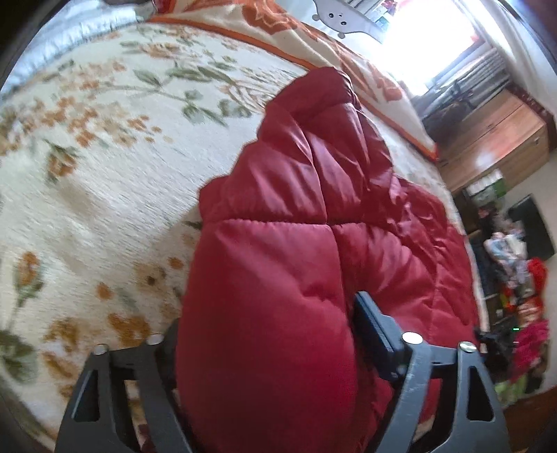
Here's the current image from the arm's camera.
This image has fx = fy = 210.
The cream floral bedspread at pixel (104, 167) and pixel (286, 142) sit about 0.18 metres from each other.
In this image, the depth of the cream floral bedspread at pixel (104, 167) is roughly 0.15 metres.
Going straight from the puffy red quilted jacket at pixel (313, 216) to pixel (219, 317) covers 0.06 metres.
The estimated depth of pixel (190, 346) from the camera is 0.07 metres.
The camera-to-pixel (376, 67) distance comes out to 0.86 metres.
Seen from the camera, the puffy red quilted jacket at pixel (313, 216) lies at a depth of 0.10 metres.
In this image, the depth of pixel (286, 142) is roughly 0.12 metres.
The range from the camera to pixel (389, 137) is 0.76 metres.
